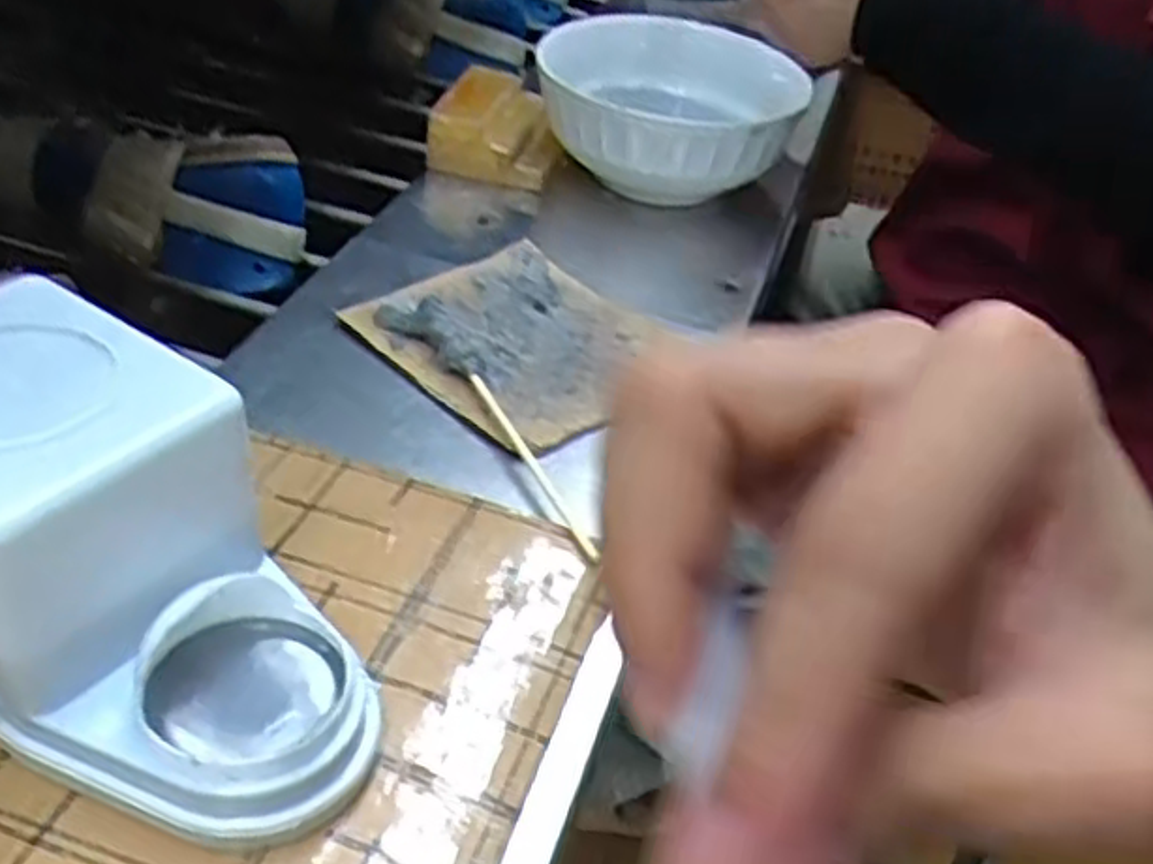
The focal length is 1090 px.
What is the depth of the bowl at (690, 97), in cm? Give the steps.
Endpoints: (539, 92), (814, 92)
Physical size ≈ 18.1 cm
Apparent size = 814 - 539 = 275 px
Depth = focal length × physical size / apparent size = 1090 × 18.1 / 275 = 71.7 cm
